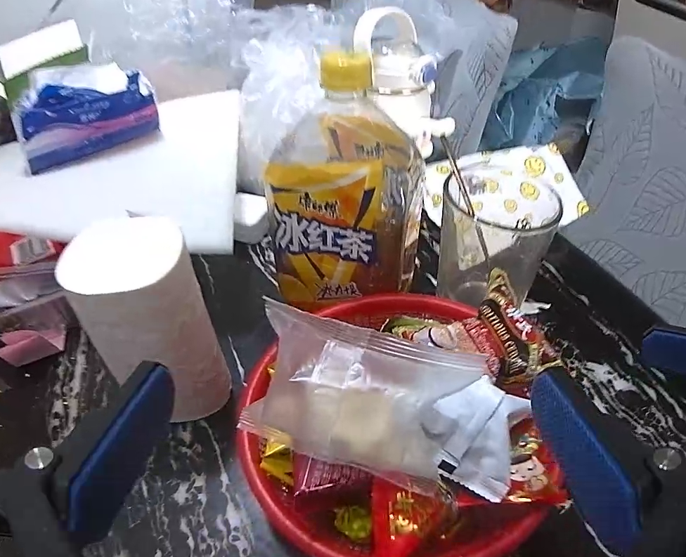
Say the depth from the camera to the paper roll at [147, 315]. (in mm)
The paper roll at [147, 315] sits about 203 mm away.
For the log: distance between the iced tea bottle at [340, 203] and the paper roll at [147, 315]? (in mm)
About 123 mm.
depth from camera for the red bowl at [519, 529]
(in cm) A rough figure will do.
Looks like 17 cm.
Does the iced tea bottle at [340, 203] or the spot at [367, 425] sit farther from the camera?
The iced tea bottle at [340, 203] lies farther out.
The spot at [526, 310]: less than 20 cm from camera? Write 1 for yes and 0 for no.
0
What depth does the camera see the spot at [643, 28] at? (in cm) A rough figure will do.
109 cm from the camera.
